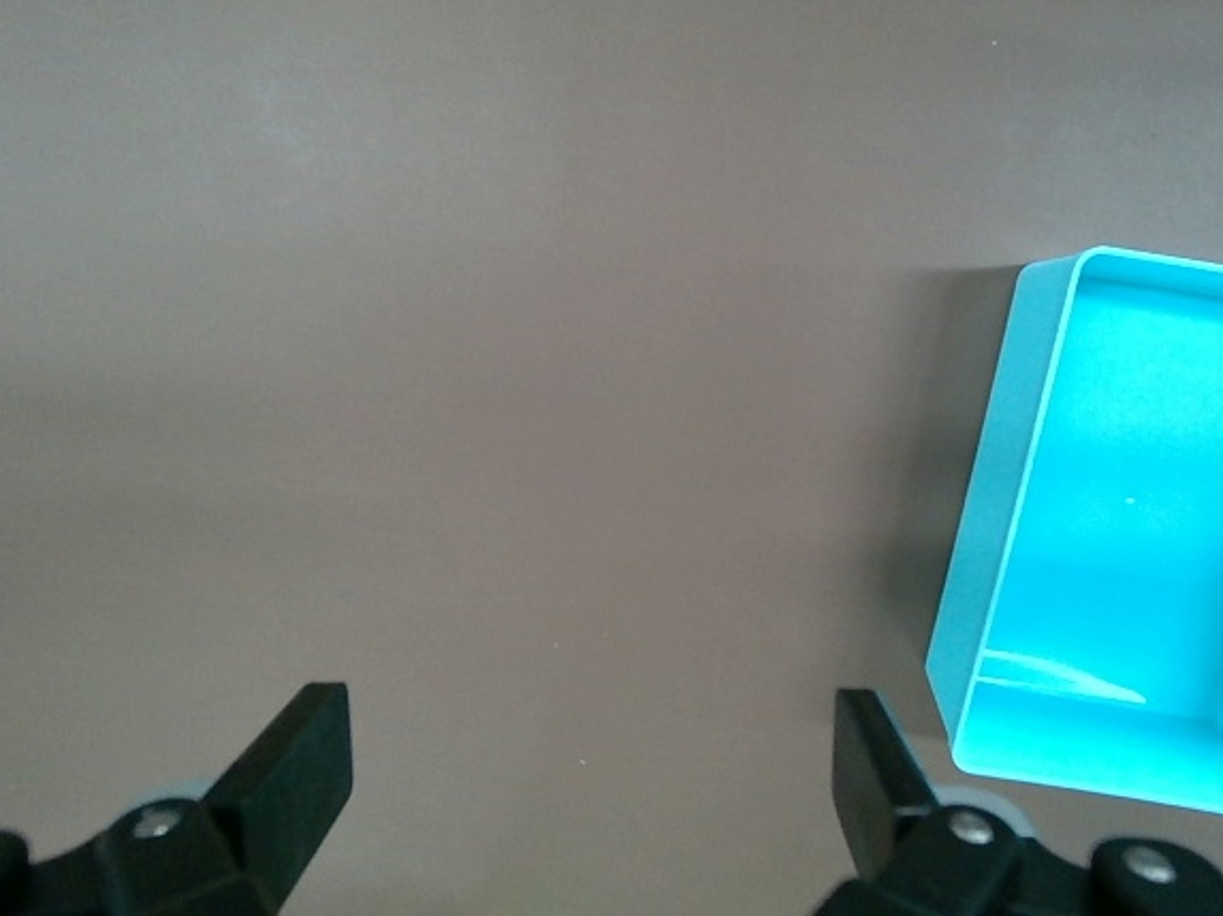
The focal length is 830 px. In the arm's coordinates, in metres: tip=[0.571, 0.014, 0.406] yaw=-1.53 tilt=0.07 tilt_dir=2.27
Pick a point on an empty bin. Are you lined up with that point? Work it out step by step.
Empty bin: at (1012, 511)
Where the gripper would land: (665, 399)
Error right in the picture ≈ 0.201 m
Error up in the picture ≈ -0.051 m
Picture right, in the arm's axes = (cos(yaw), sin(yaw)) = (cos(-1.53), sin(-1.53)) = (0.041, -0.999)
Picture up, in the arm's axes = (-sin(yaw), cos(yaw)) = (0.999, 0.041)
Move = error right * picture right + error up * picture up = 0.201 * (0.041, -0.999) + (-0.051) * (0.999, 0.041) = (-0.043, -0.203) m
Target = tip + move = (0.571, 0.014) + (-0.043, -0.203) = (0.528, -0.189) m
Distance to move = sqrt((-0.043)^2 + (-0.203)^2) = 0.208 m
Lined up (within 0.02 m)? 0.208 >= 0.02, so no
